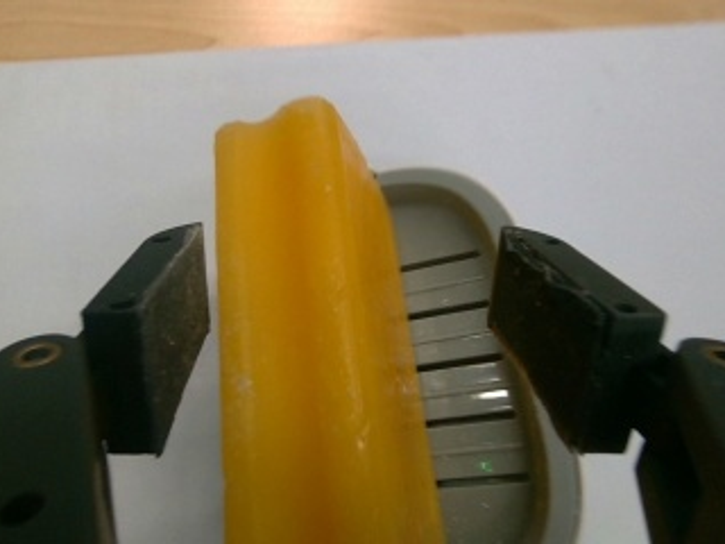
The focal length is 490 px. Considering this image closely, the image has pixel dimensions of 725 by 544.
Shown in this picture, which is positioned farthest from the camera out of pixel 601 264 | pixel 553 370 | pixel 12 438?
pixel 601 264

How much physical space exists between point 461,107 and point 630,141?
88 millimetres

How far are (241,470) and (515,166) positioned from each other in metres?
0.193

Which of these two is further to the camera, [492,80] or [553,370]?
[492,80]

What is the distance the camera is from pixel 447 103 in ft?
0.787

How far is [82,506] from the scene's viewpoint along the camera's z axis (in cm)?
4.6

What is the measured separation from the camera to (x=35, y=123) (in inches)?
7.63

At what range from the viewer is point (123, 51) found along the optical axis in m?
0.230

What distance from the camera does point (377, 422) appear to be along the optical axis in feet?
0.285

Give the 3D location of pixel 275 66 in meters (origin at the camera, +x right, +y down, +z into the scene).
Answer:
(-0.042, -0.098, 0.230)

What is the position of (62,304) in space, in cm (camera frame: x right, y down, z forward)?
(-11.0, 1.2, 17.0)

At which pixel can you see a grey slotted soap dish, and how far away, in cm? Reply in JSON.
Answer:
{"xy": [456, 341], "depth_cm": 15.6}

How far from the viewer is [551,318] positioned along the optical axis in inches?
3.53

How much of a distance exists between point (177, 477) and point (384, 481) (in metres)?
0.104

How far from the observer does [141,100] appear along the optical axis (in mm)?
208

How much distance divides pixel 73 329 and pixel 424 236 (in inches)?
5.07

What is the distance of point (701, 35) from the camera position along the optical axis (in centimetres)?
30.4

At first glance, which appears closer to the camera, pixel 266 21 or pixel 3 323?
pixel 3 323
